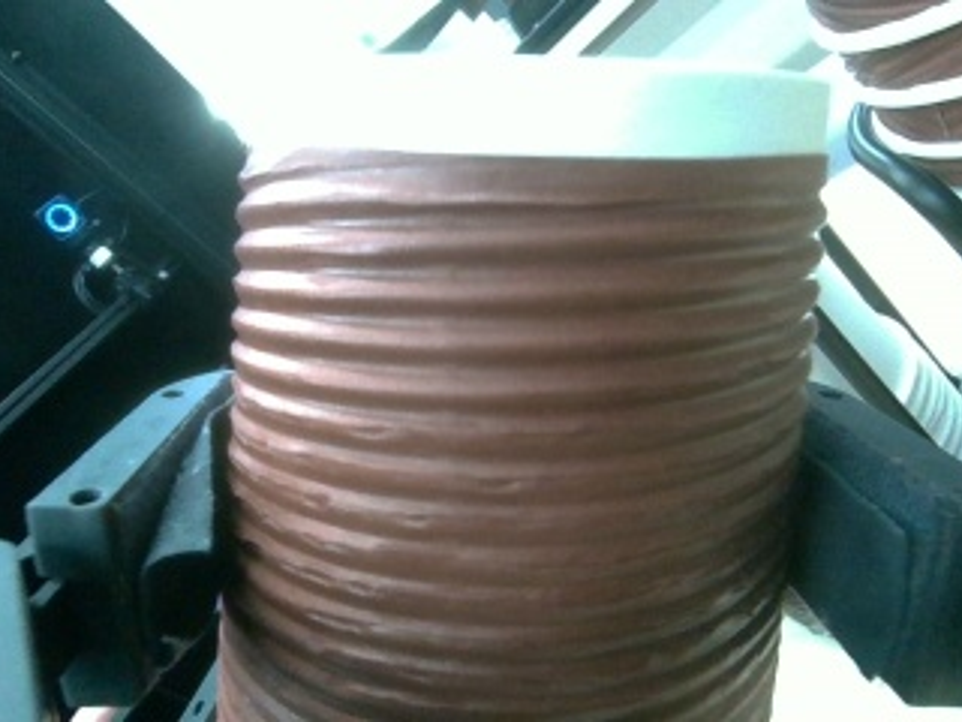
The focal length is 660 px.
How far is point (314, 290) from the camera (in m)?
0.062
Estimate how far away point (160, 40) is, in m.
1.326
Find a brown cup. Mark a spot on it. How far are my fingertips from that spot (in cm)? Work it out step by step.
Where the fingertips would meet: at (484, 400), depth ≈ 11.2 cm
Brown cup: at (518, 419), depth ≈ 5.9 cm
Forward = object depth - fingertip depth = 5.9 - 11.2 = -5.3 cm
Right of the fingertips ≈ -0.1 cm
Down from the fingertips ≈ -0.1 cm
Straight-line distance = √(forward² + right² + down²) = √((-5.3)² + (-0.1)² + (-0.1)²) = 5.3 cm
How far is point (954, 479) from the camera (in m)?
0.066
